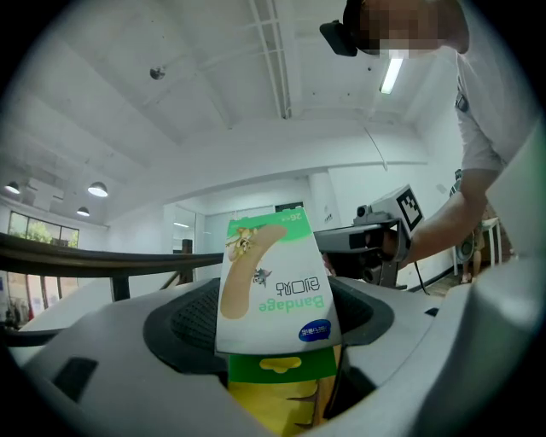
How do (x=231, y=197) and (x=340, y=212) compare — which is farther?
(x=231, y=197)

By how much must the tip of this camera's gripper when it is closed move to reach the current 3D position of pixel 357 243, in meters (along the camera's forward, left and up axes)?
(0.025, -0.090, 0.023)

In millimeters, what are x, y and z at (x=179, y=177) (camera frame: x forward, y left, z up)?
(2638, 2267, 986)

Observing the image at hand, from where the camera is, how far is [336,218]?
6.944 feet

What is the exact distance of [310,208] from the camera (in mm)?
3840

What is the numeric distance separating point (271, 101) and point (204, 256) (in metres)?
3.125

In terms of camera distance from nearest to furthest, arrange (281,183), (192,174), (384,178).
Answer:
1. (384,178)
2. (192,174)
3. (281,183)

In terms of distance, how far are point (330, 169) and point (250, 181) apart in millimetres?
1501

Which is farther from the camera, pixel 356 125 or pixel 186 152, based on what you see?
pixel 186 152

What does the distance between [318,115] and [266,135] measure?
4.149 ft

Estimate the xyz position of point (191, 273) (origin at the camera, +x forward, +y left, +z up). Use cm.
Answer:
(216.3, 160.4, -108.7)

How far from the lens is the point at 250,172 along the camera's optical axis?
2306mm

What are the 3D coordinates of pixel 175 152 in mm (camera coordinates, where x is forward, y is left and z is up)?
(2868, 2746, 1835)

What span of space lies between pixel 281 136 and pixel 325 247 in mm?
2797

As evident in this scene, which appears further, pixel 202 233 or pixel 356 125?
pixel 202 233

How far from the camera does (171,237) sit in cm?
309.1

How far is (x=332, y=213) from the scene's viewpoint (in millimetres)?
2302

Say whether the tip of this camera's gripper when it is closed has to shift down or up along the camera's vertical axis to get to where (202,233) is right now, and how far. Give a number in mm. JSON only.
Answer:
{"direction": "down", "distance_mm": 511}

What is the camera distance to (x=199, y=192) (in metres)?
2.567

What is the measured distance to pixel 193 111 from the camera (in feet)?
6.927

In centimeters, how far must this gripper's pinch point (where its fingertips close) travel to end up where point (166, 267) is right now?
61.2

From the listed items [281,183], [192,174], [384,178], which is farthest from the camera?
[281,183]

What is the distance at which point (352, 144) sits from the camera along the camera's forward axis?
212.3 cm

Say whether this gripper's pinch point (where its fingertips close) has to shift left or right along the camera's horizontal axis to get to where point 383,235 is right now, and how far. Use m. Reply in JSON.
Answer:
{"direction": "right", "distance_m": 0.133}

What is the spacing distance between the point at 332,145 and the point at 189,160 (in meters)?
3.214

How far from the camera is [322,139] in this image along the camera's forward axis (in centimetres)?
223.5

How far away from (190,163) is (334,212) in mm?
3334
